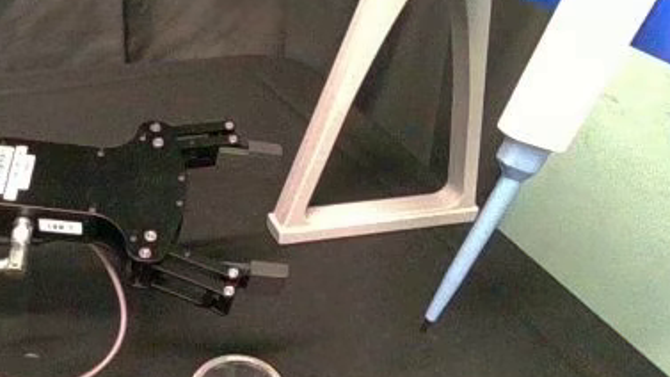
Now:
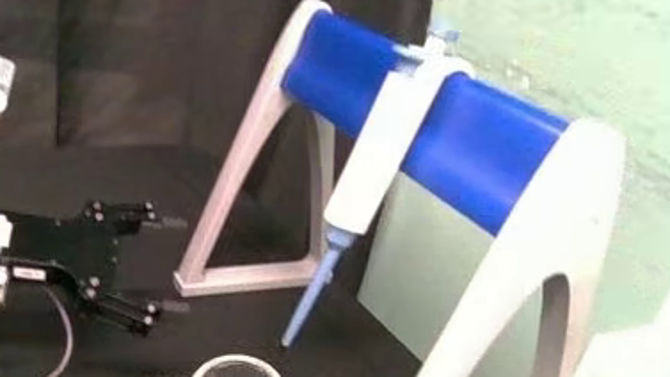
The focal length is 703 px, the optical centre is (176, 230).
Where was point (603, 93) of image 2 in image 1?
out of view
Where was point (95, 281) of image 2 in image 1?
[150, 236]
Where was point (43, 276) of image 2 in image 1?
[79, 230]
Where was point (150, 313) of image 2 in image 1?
[231, 280]
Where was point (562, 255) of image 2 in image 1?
out of view
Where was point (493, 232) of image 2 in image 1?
out of view
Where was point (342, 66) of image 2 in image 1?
out of view
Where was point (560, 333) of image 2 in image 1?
out of view
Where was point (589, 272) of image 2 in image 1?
out of view
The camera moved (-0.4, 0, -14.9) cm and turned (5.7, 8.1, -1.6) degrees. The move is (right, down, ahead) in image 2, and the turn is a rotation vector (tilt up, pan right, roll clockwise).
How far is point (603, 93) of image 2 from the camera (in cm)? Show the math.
In image 1: out of view, so can't triangulate
Depth: about 72.6 cm
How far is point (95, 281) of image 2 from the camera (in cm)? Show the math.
In image 1: (150, 236)
Lens distortion: small
Corrected for the turn = (150, 236) rotated by (-5.7, -8.1, 1.6) degrees = (48, 305)
Shift in x = 48 - 95 = -47 px
Pixels from centre = 48 - 176 = -128 px
Depth = (focal length * move right - pixels from centre * move ahead) / shift = (703 * (-0.4) - (-128) * (-14.9)) / (-47) = (-281.2 - 1907.2) / (-47) = -2188.4 / (-47) = 46.6 cm
